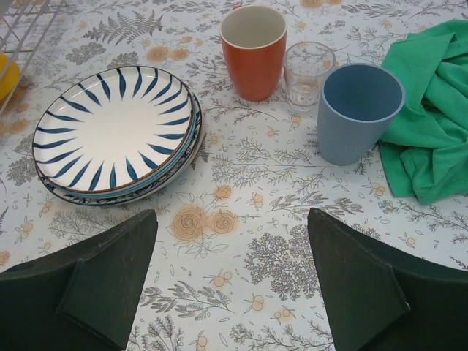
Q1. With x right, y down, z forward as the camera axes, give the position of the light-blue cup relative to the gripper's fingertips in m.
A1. (0.144, -0.112, 0.167)

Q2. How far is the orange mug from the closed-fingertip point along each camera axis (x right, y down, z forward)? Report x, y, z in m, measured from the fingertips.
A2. (0.027, -0.216, 0.226)

